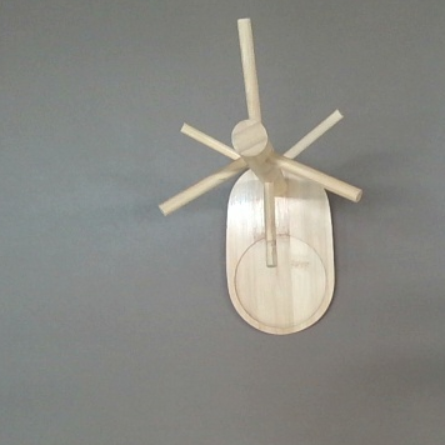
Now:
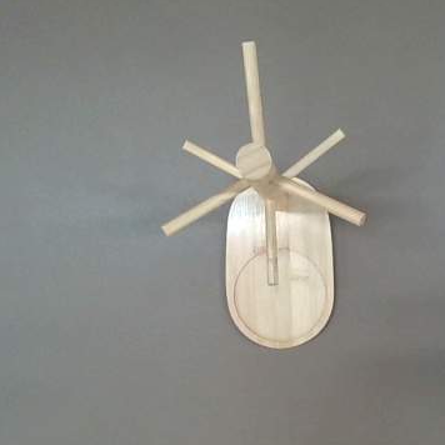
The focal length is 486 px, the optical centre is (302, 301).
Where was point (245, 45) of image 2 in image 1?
[240, 22]
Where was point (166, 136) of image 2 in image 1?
[166, 124]
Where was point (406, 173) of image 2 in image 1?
[406, 157]
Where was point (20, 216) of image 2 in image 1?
[21, 204]
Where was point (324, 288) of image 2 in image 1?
[324, 273]
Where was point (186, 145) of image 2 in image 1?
[184, 128]
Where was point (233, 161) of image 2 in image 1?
[230, 142]
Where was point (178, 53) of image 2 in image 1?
[176, 39]
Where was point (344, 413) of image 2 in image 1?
[345, 399]
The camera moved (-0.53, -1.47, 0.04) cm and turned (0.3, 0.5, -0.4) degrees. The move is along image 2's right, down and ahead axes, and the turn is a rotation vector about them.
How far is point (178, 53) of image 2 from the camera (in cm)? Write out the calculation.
Same point in image 1: (176, 39)
Lens distortion: small
Without the rotation = (176, 39) rotated by (-0.3, -0.5, 0.4) degrees = (174, 41)
Shift in y = 41 - 53 = -12 px
Pixels from centre = 41 - 301 = -260 px
Depth = (focal length * move down - pixels from centre * move ahead) / shift = (486 * (-1.47) - (-260) * 0.04) / (-12) = (-714.42 - (-10.4)) / (-12) = -704.02 / (-12) = 58.7 cm
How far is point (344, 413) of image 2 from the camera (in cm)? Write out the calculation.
Same point in image 1: (345, 399)
Lens distortion: small
Without the rotation = (345, 399) rotated by (-0.3, -0.5, 0.4) degrees = (340, 402)
Shift in y = 402 - 413 = -11 px
Pixels from centre = 402 - 301 = 101 px
Depth = (focal length * move down - pixels from centre * move ahead) / shift = (486 * (-1.47) - 101 * 0.04) / (-11) = (-714.42 - 4.04) / (-11) = -718.46 / (-11) = 65.3 cm
